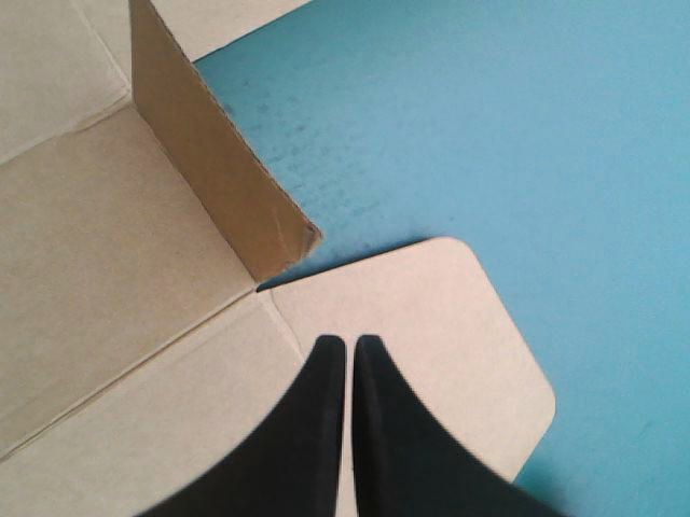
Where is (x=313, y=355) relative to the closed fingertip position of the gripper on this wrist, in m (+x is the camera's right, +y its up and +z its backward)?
(-0.007, 0.008, 0.016)

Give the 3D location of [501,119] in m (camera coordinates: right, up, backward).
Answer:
(0.080, 0.058, -0.271)

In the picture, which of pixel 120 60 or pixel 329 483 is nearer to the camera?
pixel 329 483

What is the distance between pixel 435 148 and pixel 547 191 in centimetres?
6.7

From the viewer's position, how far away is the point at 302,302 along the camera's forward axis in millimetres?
249

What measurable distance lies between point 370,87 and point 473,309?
123 mm

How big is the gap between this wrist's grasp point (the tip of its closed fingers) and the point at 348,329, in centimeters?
13.4

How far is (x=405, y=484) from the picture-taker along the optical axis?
0.066 m

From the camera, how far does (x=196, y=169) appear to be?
0.685 feet

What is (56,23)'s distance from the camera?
21.4 centimetres

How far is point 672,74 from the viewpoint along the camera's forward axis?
0.300 m

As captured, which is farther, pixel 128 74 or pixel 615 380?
pixel 615 380

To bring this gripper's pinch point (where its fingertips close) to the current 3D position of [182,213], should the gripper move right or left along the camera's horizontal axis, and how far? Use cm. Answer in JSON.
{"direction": "left", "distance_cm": 7.1}

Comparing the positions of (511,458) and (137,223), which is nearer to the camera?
(137,223)

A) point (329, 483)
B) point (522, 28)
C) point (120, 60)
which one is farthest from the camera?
point (522, 28)

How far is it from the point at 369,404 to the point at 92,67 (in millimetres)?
194

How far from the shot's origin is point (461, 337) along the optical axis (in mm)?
273

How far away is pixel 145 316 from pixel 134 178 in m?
0.059

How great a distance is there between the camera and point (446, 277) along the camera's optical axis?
0.268 metres

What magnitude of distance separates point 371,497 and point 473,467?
14 mm

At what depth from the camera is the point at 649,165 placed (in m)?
0.298

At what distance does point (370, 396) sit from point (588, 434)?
257 millimetres

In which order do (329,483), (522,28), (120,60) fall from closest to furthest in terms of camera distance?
(329,483) < (120,60) < (522,28)

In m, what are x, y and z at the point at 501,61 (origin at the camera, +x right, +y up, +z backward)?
(0.080, 0.087, -0.270)

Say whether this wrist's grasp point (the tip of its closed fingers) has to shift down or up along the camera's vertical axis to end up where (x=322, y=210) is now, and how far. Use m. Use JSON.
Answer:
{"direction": "up", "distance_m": 0.043}

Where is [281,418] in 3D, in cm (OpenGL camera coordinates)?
(-1.0, -2.9, -8.3)

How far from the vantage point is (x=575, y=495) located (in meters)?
0.295
